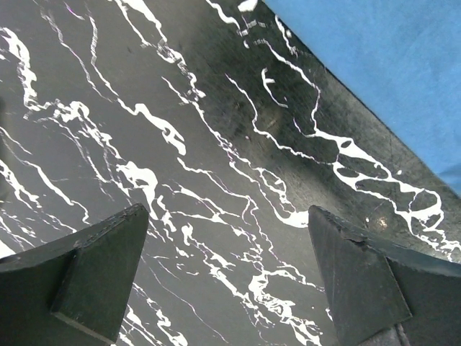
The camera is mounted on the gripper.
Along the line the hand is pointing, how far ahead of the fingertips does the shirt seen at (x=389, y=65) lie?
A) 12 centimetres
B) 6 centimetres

B

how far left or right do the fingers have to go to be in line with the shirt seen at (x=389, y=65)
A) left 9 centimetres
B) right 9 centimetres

B

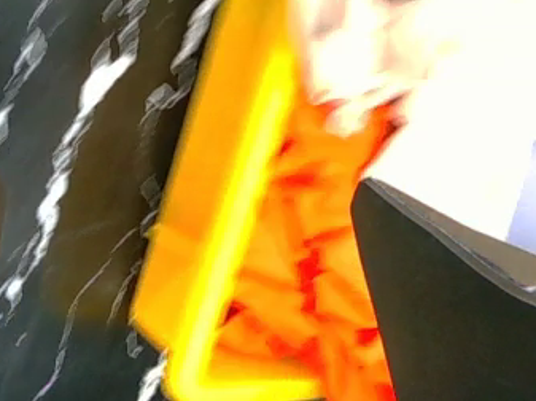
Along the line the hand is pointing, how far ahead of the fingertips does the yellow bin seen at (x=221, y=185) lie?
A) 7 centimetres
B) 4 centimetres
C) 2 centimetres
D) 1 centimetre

A

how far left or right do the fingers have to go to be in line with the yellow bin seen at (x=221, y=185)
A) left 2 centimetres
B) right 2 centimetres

B

